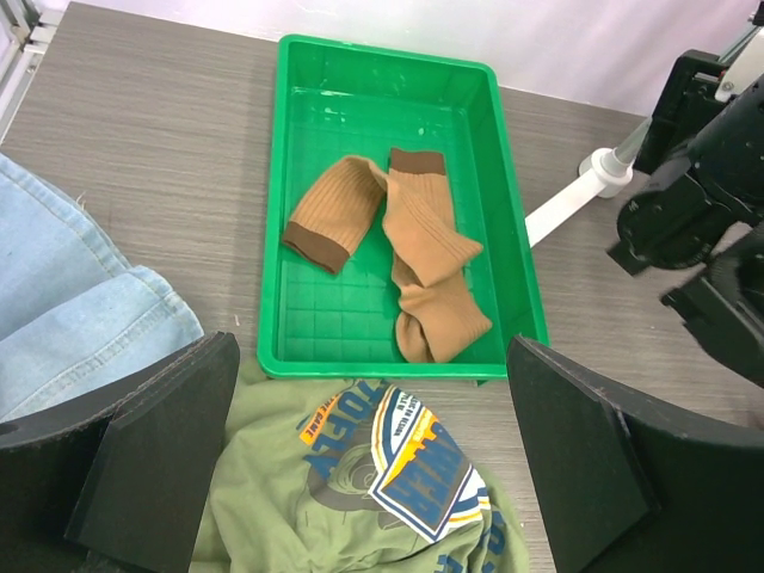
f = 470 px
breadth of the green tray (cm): 24.2
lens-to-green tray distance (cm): 55.6
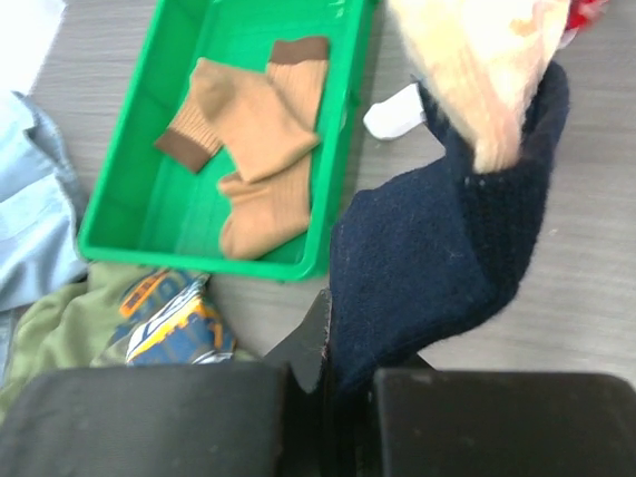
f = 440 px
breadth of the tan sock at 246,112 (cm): 7.4
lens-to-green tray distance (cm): 46.9
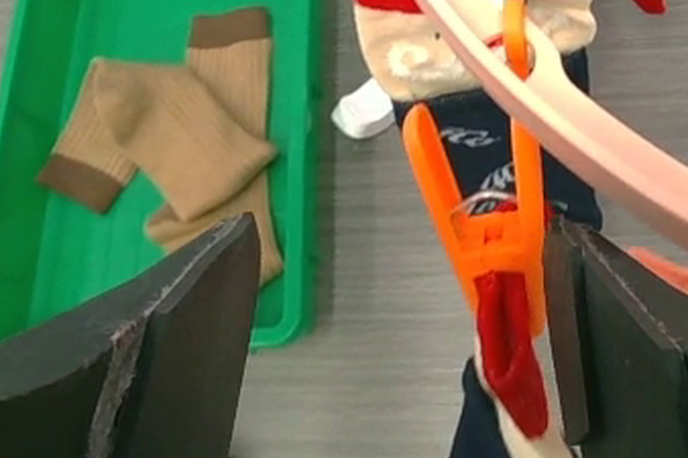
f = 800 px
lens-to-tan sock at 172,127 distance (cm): 57.3
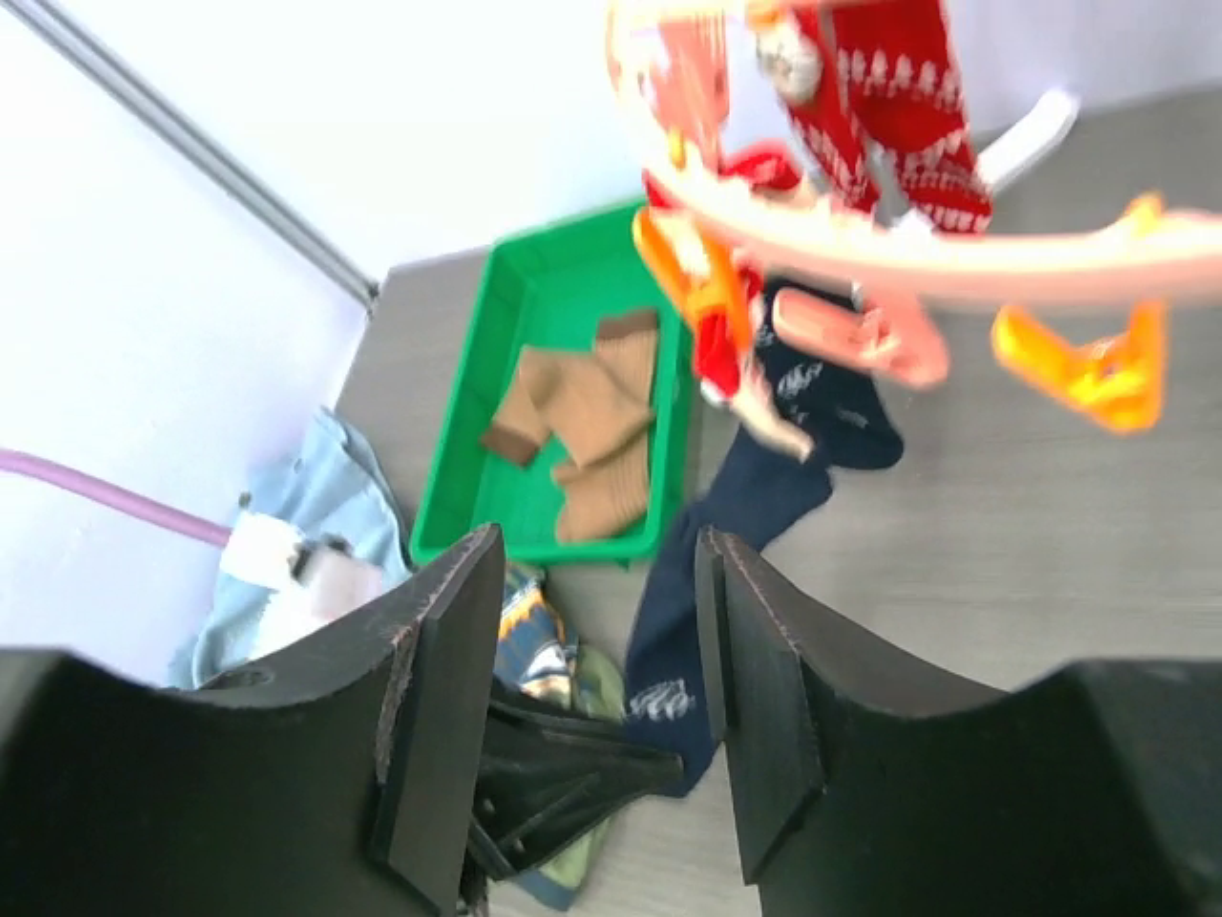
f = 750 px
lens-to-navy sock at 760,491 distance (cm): 29.6
